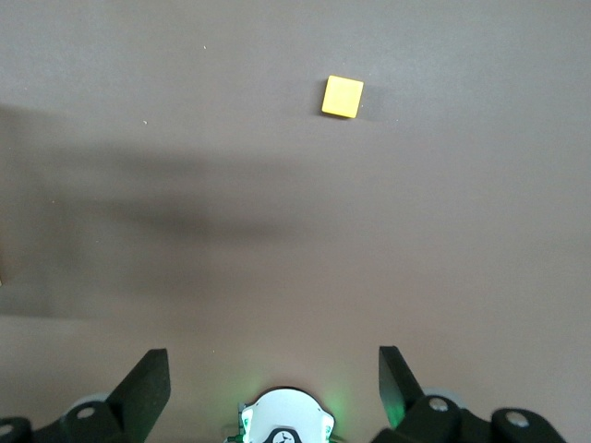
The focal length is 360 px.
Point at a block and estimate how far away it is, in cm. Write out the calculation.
Location: (343, 91)
Endpoints: (338, 114), (346, 78)
Size in the image = sqrt((346 - 338)^2 + (114 - 78)^2) = 37 px
Physical size: about 5.0 cm
Distance from the camera = focal length * physical size / size in the image = 360 * 5.0 / 37 = 48.6 cm
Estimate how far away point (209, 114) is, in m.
0.57
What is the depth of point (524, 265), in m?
0.61
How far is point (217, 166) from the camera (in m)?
0.60
